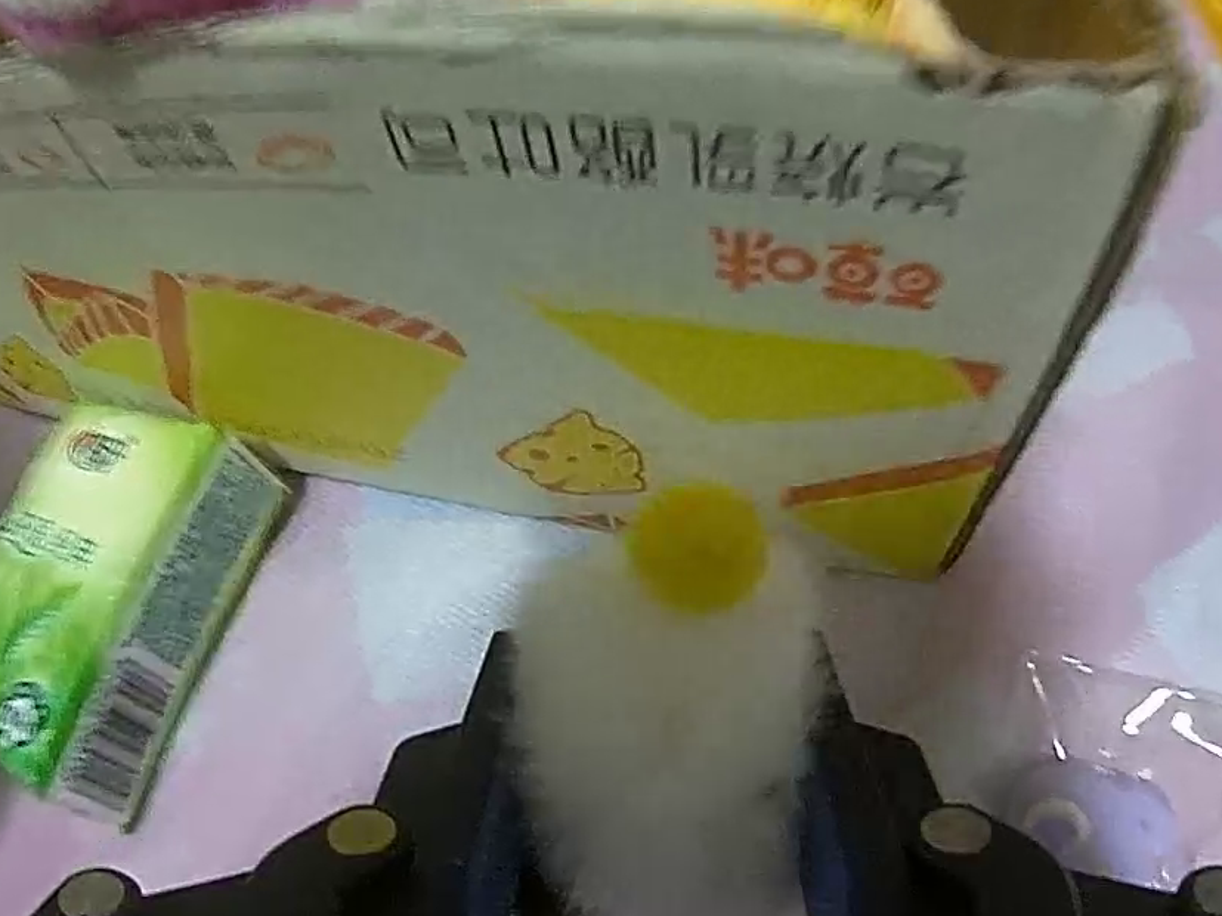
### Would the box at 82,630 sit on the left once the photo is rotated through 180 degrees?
no

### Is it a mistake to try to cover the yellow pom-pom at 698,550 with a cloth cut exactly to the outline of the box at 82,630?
no

